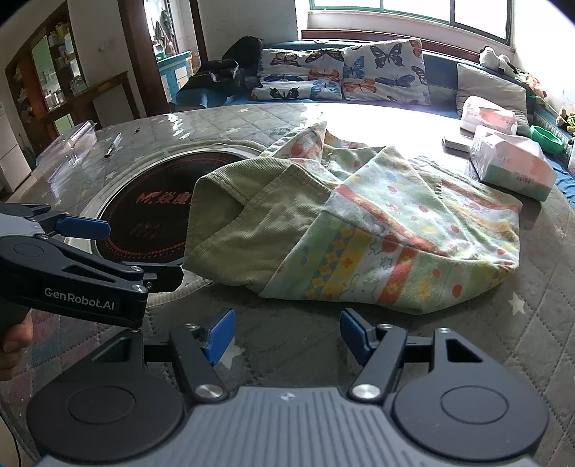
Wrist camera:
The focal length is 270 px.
**What depth would a depth sensor at the camera report for the quilted table seen at (503, 334)? In inches, please.**
6.0

**What's the spatial distance between pixel (302, 458) and the quilted table seen at (503, 334)? In inches, please.**
8.2

**Depth to pixel (182, 45), please. In inches, please.**
120.0

**Pixel (433, 280) is how far from the camera? In inches, please.**
6.6

**How far back from pixel (222, 179) is pixel (238, 117) along the optical axis? In inches, please.**
10.9

